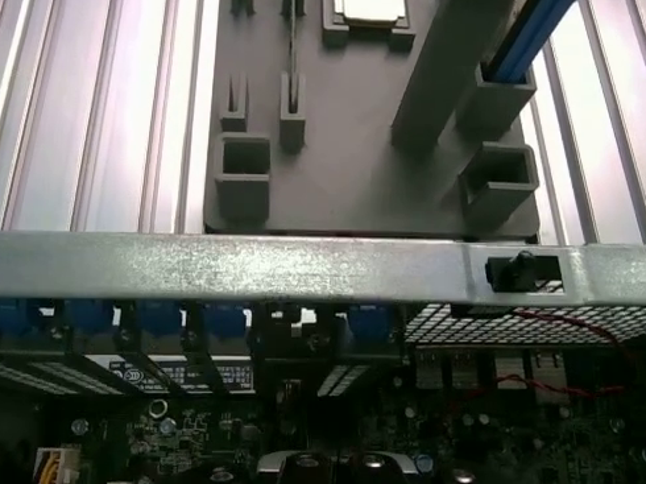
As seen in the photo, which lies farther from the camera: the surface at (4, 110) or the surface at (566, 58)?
The surface at (566, 58)
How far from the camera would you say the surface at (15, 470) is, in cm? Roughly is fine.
About 19 cm
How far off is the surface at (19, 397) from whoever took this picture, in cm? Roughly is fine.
About 22 cm
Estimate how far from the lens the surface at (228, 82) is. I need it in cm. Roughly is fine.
About 32 cm
